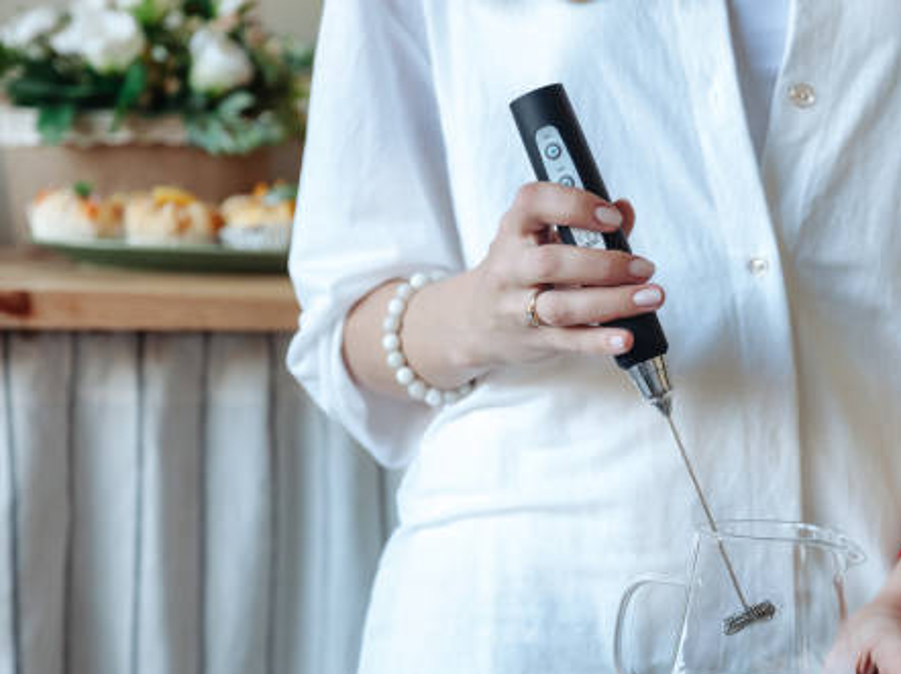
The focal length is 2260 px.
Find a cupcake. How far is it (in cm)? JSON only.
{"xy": [170, 218], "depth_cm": 185.7}
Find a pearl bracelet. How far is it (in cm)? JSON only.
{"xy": [398, 345], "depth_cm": 116.7}
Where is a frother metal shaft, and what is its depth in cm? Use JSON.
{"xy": [706, 510], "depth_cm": 102.2}
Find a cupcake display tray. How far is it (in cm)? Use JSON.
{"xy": [172, 257], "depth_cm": 182.6}
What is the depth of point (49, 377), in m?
1.735
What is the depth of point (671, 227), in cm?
112.2
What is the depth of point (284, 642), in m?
1.834
